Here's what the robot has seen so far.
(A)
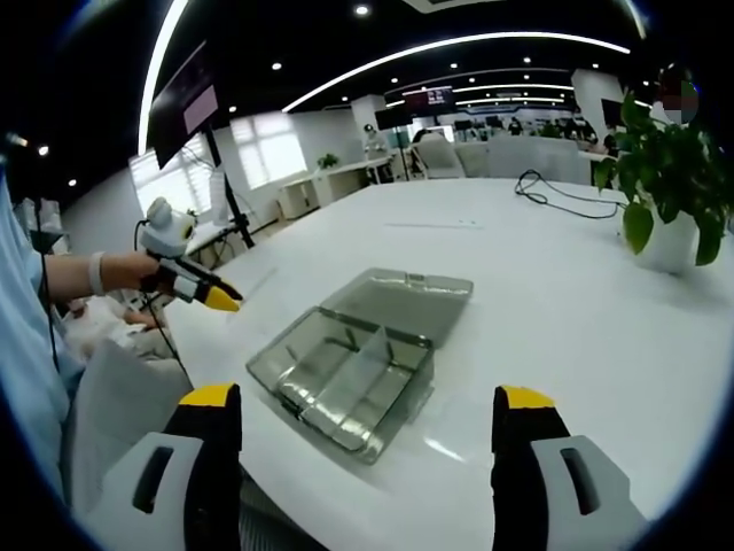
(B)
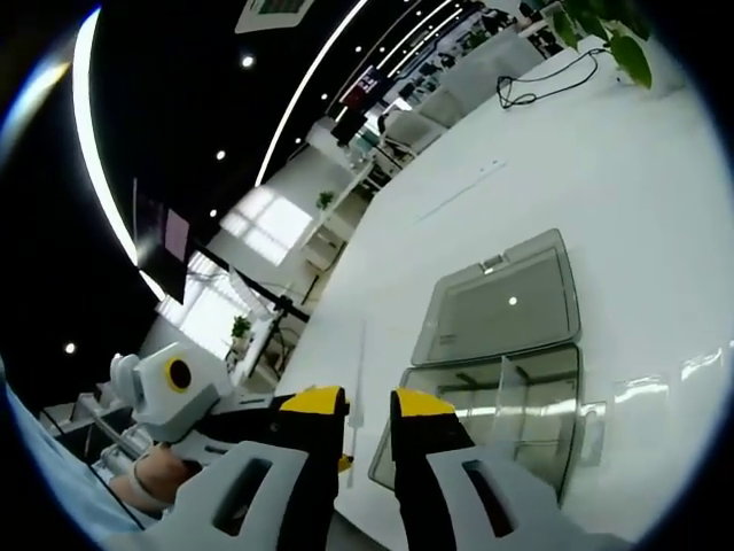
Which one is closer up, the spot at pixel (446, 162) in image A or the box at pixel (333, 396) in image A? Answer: The box at pixel (333, 396) in image A.
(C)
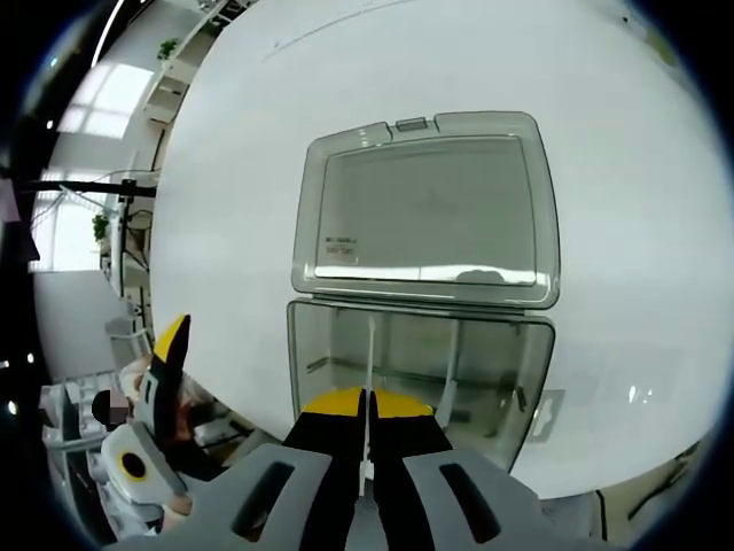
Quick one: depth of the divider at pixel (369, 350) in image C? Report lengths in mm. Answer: About 176 mm.
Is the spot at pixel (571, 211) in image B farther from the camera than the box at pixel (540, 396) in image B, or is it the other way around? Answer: The spot at pixel (571, 211) in image B.
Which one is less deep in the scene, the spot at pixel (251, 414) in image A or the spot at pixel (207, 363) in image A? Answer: The spot at pixel (251, 414) in image A.
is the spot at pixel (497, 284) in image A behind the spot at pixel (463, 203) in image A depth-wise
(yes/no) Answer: No.
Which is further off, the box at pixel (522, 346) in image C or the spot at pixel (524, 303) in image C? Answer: The box at pixel (522, 346) in image C.
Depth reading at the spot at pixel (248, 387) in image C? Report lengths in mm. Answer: About 259 mm.
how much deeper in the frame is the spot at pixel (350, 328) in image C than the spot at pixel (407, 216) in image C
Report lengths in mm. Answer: About 49 mm.
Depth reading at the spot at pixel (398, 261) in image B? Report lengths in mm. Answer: About 506 mm.
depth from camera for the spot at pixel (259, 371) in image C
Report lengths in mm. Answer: About 244 mm.
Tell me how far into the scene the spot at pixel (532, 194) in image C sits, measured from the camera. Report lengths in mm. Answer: About 106 mm.
